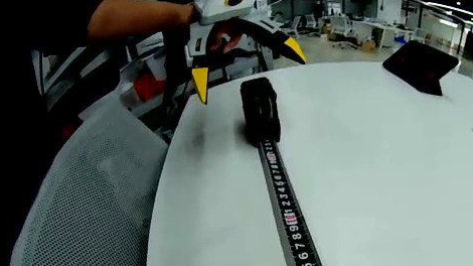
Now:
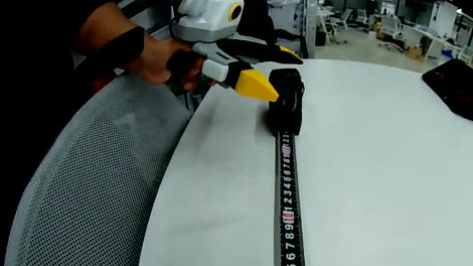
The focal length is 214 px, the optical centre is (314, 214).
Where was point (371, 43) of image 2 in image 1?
[325, 46]
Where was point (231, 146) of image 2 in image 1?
[216, 165]
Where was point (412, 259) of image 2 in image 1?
[419, 232]
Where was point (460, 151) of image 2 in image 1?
[436, 125]
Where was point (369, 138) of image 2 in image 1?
[348, 130]
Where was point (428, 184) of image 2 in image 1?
[414, 161]
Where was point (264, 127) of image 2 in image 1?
[243, 140]
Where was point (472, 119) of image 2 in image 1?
[439, 94]
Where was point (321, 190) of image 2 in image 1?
[315, 187]
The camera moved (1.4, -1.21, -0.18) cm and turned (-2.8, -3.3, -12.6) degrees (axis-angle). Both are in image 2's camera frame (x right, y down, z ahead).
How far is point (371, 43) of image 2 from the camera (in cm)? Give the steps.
Same point in image 1: (325, 46)
Lens distortion: too large to triangulate
Estimated depth ≈ 314.6 cm
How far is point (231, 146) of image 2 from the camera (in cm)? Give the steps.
Same point in image 1: (216, 165)
Lens distortion: too large to triangulate
Estimated depth ≈ 26.9 cm
